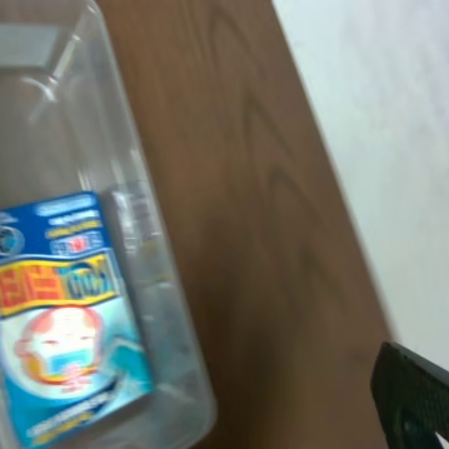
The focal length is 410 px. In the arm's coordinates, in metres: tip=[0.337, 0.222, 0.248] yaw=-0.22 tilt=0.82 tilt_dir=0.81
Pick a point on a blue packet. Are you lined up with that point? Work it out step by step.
Blue packet: at (59, 333)
Going straight down, the gripper lands at: (20, 340)
Gap right in the picture ≈ 0.027 m
Gap up in the picture ≈ 0.005 m
Picture right, in the arm's axes = (cos(yaw), sin(yaw)) = (cos(-0.22), sin(-0.22)) = (0.976, -0.218)
Picture up, in the arm's axes = (-sin(yaw), cos(yaw)) = (0.218, 0.976)
Move = gap right × picture right + gap up × picture up = 0.027 × (0.976, -0.218) + 0.005 × (0.218, 0.976) = (0.027, -0.001) m
Goal = tip + move = (0.337, 0.222) + (0.027, -0.001) = (0.364, 0.221) m
Distance to move = √(0.027² + (-0.001)²) = 0.027 m
Lined up (within 0.02 m)? 0.027 ≥ 0.02, so no
